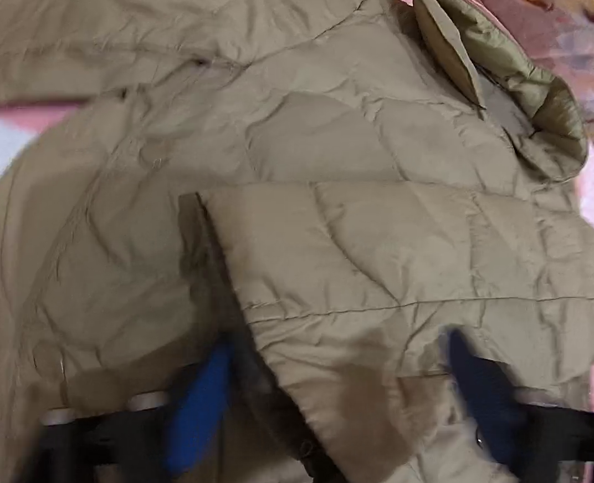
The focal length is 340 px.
how far between the tan quilted jacket seen at <286, 157> and the point at <188, 479>
Tell me briefly.
Just about 14.4 cm.
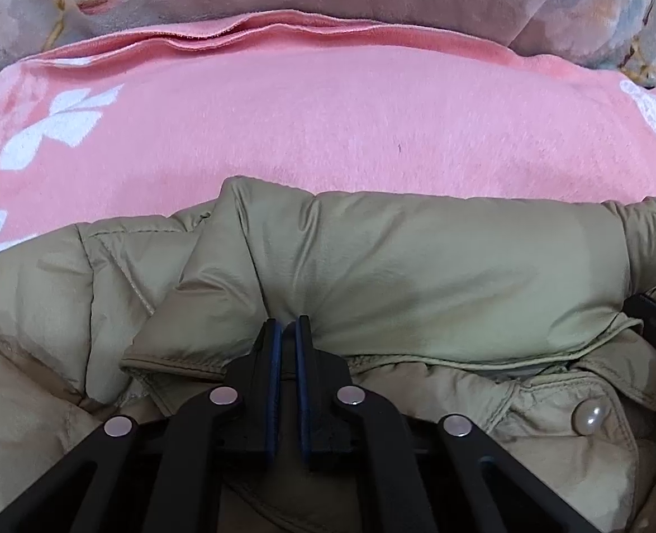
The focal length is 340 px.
how far between the pink blanket seen at <315, 118> and the khaki padded jacket seen at <427, 269>
Tell me briefly.
Just about 11.0 cm.
